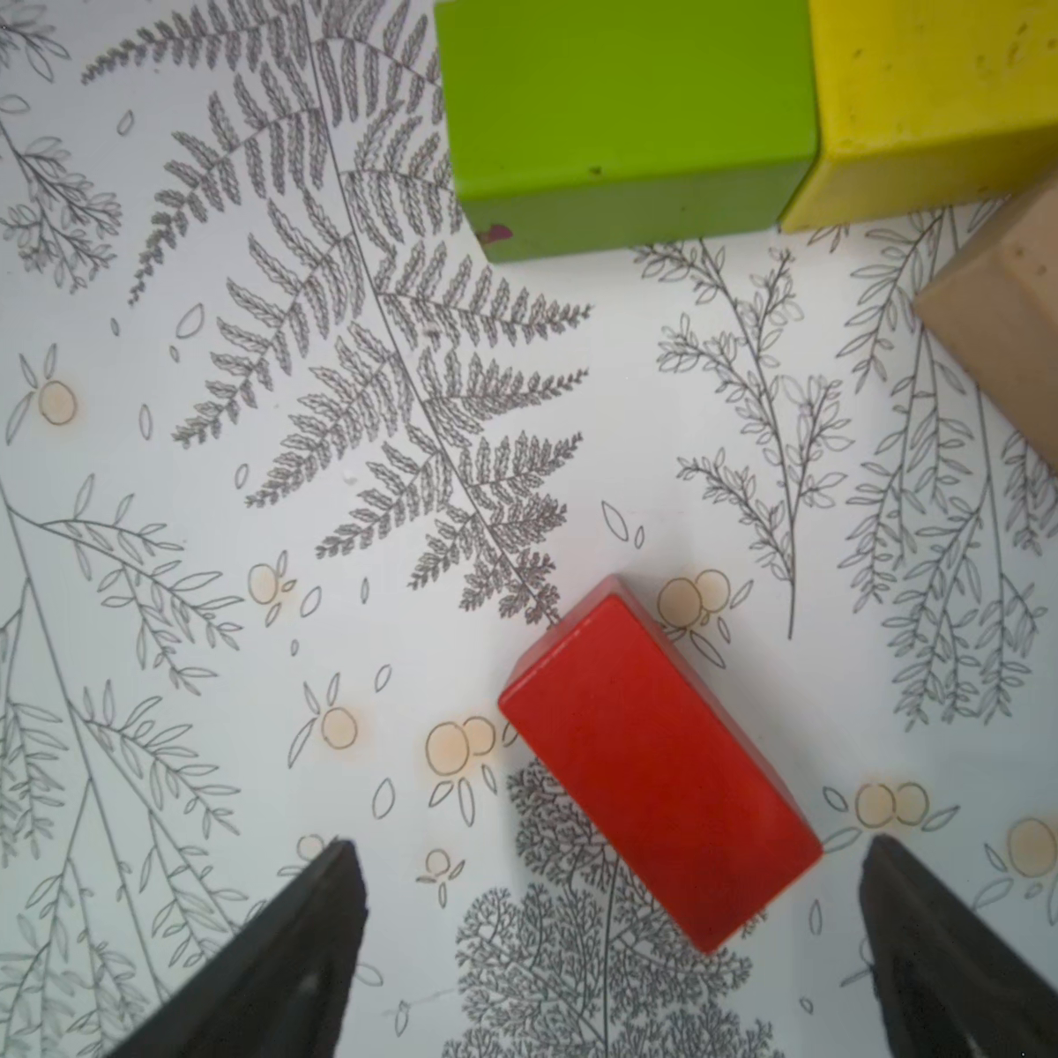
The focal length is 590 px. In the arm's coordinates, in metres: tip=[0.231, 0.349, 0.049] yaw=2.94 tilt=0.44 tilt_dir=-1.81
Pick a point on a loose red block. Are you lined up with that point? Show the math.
Loose red block: pixel (655, 762)
Where the gripper would land: (606, 830)
Offset right in the picture ≈ 0.009 m
Offset up in the picture ≈ 0.012 m
Picture right, in the arm's axes = (cos(yaw), sin(yaw)) = (cos(2.94), sin(2.94)) = (-0.980, 0.200)
Picture up, in the arm's axes = (-sin(yaw), cos(yaw)) = (-0.200, -0.980)
Move = offset right · picture right + offset up · picture up = 0.009 · (-0.980, 0.200) + 0.012 · (-0.200, -0.980) = (-0.011, -0.010) m
Goal = tip + move = (0.231, 0.349) + (-0.011, -0.010) = (0.220, 0.339) m
Length of the move = √((-0.011)² + (-0.010)²) = 0.015 m
Lined up (within 0.02 m)? 0.015 < 0.02, so yes
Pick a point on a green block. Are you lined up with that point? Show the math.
Green block: pixel (619, 117)
Where the gripper would land: (606, 830)
Offset right in the picture ≈ 0.001 m
Offset up in the picture ≈ 0.115 m
Picture right, in the arm's axes = (cos(yaw), sin(yaw)) = (cos(2.94), sin(2.94)) = (-0.980, 0.200)
Picture up, in the arm's axes = (-sin(yaw), cos(yaw)) = (-0.200, -0.980)
Move = offset right · picture right + offset up · picture up = 0.001 · (-0.980, 0.200) + 0.115 · (-0.200, -0.980) = (-0.024, -0.113) m
Goal = tip + move = (0.231, 0.349) + (-0.024, -0.113) = (0.207, 0.236) m
Length of the move = √((-0.024)² + (-0.113)²) = 0.116 m
Lined up (within 0.02 m)? 0.116 ≥ 0.02, so no
